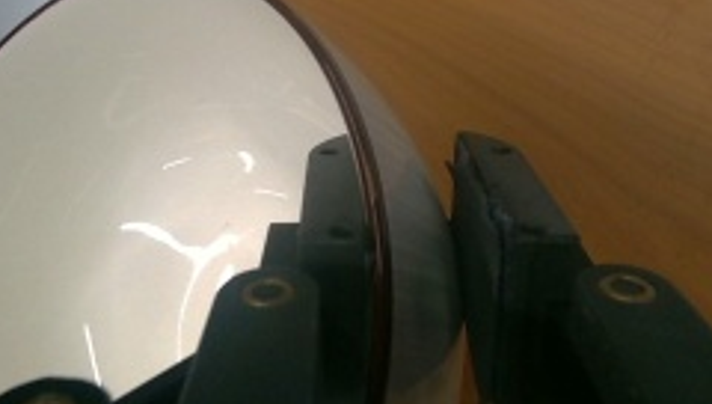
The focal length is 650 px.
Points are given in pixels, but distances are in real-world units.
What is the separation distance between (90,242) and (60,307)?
1.9 cm

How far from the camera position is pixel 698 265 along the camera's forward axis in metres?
0.159

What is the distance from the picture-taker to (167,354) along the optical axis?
17.4 cm

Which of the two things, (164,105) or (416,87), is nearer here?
(164,105)

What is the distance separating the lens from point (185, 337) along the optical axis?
174 mm

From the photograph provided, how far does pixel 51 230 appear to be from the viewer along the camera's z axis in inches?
6.87

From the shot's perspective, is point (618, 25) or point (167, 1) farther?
point (618, 25)

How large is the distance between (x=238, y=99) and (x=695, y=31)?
0.121m

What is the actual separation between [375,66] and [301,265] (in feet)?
0.478

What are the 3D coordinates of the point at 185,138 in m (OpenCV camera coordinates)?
(-0.045, -0.017, 0.168)

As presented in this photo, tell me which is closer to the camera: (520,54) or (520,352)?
(520,352)

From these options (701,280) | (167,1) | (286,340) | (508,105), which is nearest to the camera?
(286,340)

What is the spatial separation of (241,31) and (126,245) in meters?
0.077

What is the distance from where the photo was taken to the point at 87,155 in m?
0.171

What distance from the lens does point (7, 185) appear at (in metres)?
0.169

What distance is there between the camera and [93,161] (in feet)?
0.564

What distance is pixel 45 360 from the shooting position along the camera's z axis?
174 millimetres

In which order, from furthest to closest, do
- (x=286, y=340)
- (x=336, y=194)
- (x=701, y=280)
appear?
1. (x=701, y=280)
2. (x=336, y=194)
3. (x=286, y=340)

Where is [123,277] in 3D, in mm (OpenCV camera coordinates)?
(-64, 20, 179)

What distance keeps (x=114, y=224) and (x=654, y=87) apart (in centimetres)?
15.1

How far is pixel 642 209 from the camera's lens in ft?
0.547

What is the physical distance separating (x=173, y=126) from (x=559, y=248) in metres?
0.119

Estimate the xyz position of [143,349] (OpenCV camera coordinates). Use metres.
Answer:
(-0.056, 0.039, 0.175)
